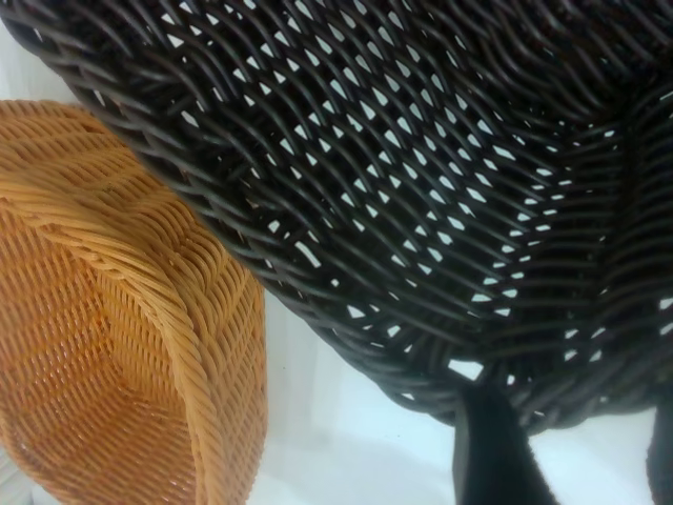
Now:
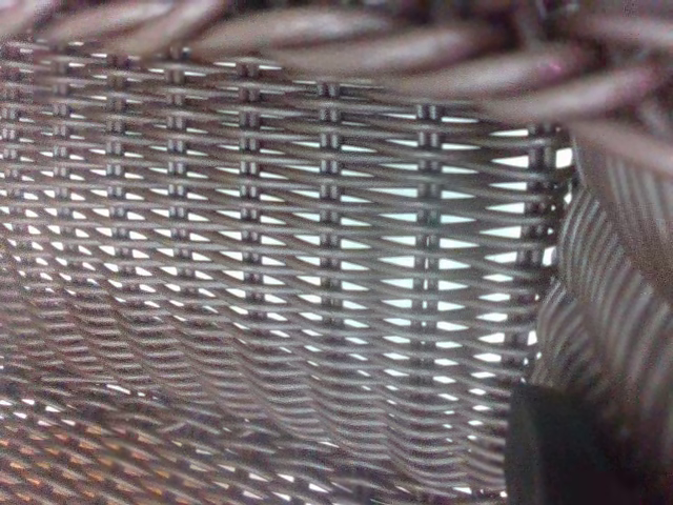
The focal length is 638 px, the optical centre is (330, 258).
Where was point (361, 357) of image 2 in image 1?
out of view
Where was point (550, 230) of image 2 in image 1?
out of view
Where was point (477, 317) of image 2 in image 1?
out of view
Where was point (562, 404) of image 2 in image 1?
on the gripper
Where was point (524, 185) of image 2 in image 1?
out of view
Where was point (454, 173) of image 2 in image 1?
out of view
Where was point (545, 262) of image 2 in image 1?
out of view
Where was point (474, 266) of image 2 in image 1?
out of view
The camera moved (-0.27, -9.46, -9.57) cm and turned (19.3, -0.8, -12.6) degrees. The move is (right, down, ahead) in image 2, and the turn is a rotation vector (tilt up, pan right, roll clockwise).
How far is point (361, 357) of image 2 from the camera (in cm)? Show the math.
Match in image 1: out of view, so can't triangulate
Depth ≈ 19.8 cm
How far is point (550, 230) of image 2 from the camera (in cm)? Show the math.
Match in image 1: out of view, so can't triangulate
Depth ≈ 16.6 cm
